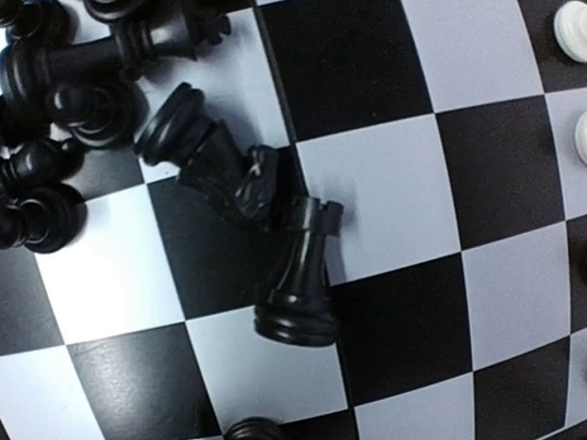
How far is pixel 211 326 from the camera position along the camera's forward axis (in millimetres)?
93

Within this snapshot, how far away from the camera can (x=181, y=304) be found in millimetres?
92

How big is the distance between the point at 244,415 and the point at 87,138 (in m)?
0.072

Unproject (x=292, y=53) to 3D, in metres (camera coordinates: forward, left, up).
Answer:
(0.088, 0.000, 0.035)

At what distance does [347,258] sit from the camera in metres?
0.093

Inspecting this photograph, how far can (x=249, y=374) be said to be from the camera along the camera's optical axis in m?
0.095

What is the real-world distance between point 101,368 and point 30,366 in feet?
0.068

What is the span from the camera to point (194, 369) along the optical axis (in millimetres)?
94

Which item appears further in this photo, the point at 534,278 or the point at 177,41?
the point at 534,278

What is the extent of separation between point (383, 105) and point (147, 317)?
7.0 centimetres

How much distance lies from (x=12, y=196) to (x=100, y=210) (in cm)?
2.0

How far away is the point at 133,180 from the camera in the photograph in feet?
0.289

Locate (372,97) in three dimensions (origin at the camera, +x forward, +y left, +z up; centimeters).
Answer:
(9.0, -1.7, 2.6)

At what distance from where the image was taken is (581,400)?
0.339 ft

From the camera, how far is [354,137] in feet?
0.297

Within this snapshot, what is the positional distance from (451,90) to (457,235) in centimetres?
3.3

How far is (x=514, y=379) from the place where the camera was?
100 mm

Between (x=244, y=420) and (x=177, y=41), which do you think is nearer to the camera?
(x=177, y=41)

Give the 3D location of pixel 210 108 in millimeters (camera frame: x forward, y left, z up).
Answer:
(88, 17, 24)

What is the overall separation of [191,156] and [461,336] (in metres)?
0.074

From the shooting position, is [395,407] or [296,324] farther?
[395,407]
